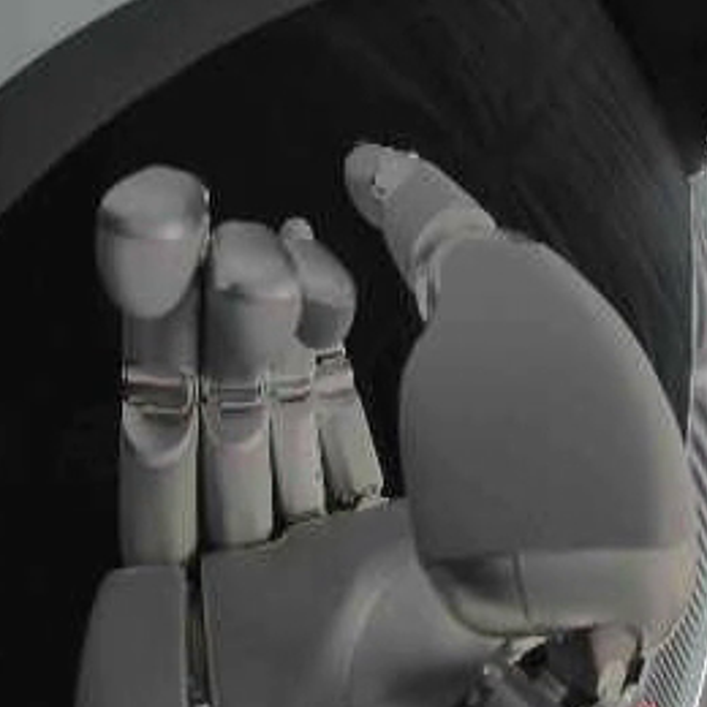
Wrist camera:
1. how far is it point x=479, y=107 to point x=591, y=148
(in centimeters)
65.3cm
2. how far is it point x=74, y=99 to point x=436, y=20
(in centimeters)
102.6cm
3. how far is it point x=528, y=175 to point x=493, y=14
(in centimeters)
53.2cm
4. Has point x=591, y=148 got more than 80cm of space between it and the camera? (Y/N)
Y
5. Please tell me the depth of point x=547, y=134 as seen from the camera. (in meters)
1.022m
